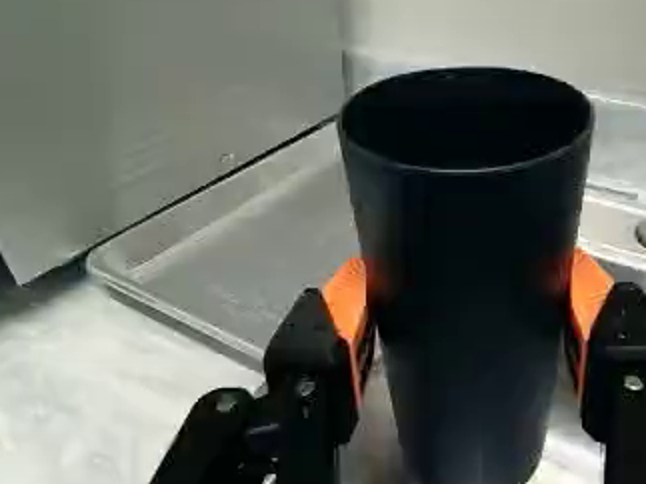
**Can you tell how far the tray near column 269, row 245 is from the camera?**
I'd say 43.1cm.

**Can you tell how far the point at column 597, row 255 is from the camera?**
I'd say 36.5cm.

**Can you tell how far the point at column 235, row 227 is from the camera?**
I'd say 45.6cm.

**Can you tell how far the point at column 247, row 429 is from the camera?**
I'd say 13.0cm.

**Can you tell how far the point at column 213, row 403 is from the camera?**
I'd say 13.9cm.

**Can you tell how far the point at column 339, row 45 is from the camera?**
I'd say 52.6cm.

